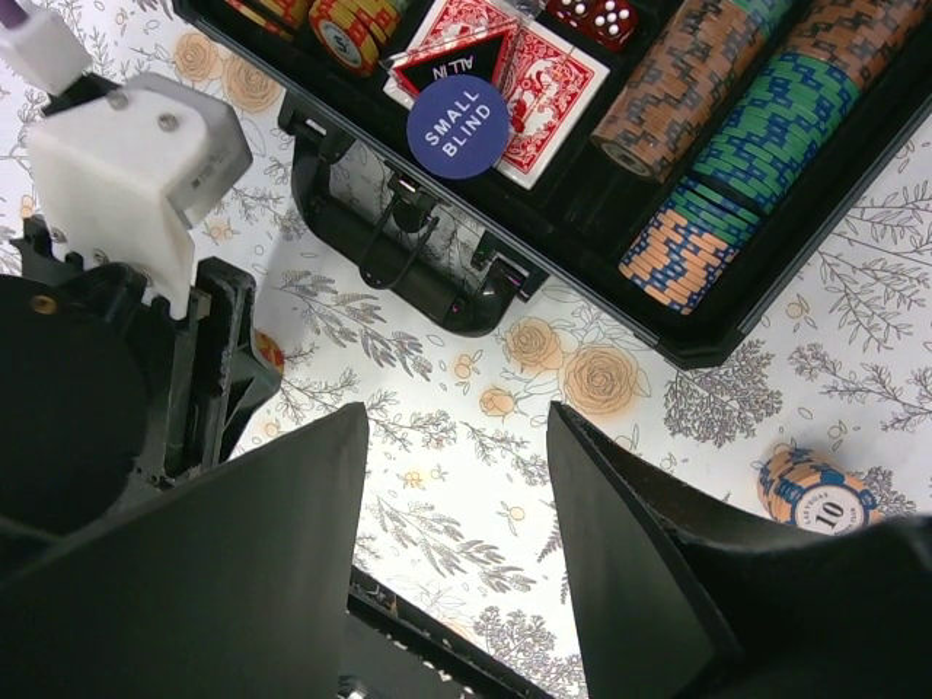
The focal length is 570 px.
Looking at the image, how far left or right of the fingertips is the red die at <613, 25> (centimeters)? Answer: 7.3cm right
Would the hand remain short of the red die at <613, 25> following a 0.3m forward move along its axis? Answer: no
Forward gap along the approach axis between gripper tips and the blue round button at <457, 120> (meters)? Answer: 0.166m
